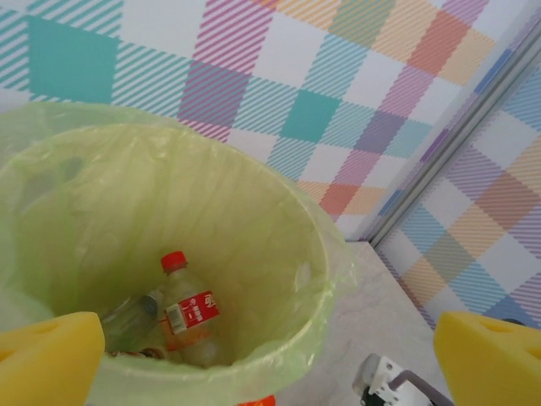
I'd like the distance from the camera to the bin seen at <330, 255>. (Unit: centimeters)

28.5 cm.

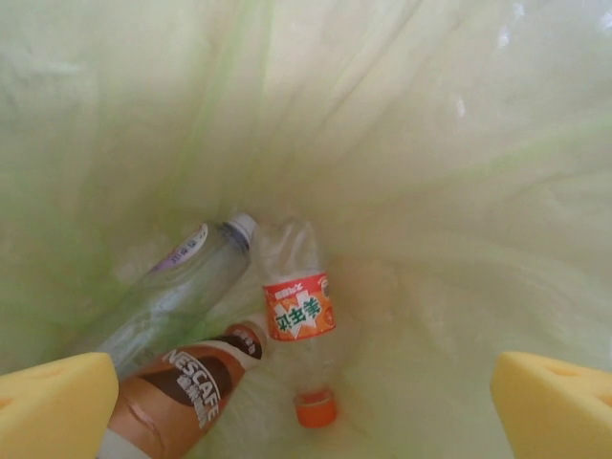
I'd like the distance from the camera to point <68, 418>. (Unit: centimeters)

7.6 cm.

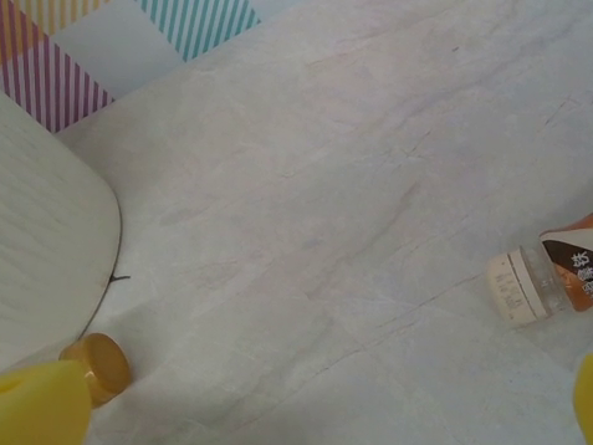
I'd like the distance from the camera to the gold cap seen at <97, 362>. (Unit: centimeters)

28.8 cm.

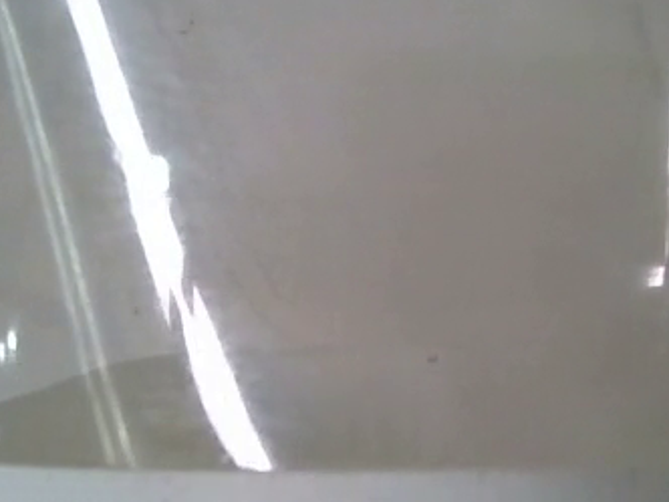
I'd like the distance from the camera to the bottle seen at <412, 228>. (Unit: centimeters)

22.6 cm.

